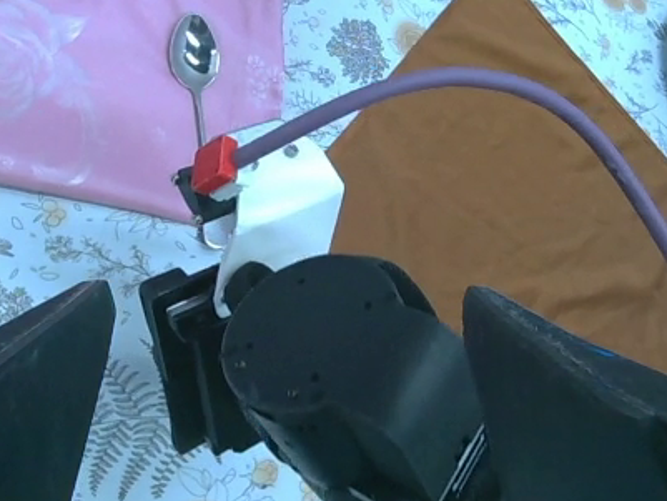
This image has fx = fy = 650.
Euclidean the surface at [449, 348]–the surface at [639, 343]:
52 cm
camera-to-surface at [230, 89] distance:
47 cm
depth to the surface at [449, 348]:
18 cm
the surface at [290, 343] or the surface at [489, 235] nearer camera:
the surface at [290, 343]
